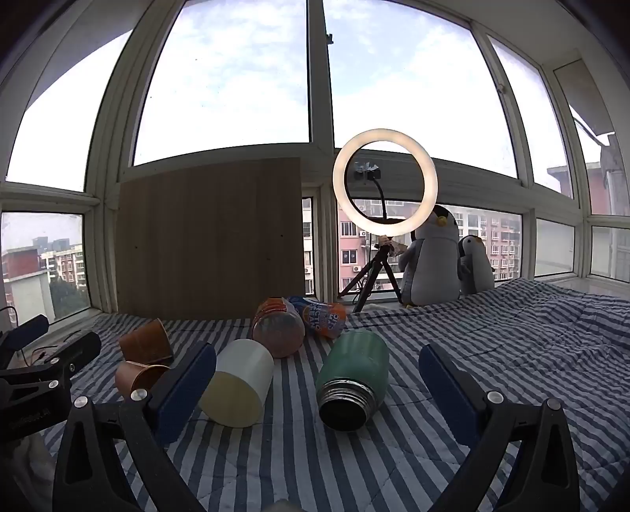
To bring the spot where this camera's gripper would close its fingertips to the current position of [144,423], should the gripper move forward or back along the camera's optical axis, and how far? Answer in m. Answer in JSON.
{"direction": "back", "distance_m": 0.082}

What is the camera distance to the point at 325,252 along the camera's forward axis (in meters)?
0.624

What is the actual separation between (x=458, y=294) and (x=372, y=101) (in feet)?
2.092

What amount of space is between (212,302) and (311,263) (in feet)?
0.909

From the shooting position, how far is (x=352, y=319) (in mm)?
513

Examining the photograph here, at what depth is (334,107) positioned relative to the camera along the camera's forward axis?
59.7cm

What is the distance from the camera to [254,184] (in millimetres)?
540

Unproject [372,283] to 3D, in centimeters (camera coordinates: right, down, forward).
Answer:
(13.3, 2.5, 56.4)

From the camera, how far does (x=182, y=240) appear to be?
0.525 m

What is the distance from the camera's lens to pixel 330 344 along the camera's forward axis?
1.322ft

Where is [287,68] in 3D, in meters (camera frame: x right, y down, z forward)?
(-0.090, -0.632, 0.550)

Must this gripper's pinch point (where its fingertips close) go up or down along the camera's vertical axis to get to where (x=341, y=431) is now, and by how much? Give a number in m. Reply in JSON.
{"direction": "down", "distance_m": 0.111}

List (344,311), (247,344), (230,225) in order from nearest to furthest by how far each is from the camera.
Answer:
(247,344)
(344,311)
(230,225)

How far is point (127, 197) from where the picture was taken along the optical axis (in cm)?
50.4

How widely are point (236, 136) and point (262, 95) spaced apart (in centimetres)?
15.5

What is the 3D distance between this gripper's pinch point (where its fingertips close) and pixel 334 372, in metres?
0.112

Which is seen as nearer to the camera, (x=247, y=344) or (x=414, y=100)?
(x=247, y=344)

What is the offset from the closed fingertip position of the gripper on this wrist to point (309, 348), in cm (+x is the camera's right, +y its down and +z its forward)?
(-1.3, 8.8, 26.1)

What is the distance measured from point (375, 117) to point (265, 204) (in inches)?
17.34

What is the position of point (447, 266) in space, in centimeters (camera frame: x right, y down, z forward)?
(35.0, -1.7, 58.2)

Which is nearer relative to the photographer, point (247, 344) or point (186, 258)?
point (247, 344)

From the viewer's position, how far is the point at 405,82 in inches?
23.85

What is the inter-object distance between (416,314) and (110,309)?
87.8cm

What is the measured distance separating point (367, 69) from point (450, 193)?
50.1cm

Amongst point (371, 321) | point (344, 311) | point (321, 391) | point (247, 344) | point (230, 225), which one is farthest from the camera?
point (230, 225)

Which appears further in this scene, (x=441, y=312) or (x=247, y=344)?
(x=441, y=312)

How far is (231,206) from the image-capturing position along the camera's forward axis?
21.11 inches
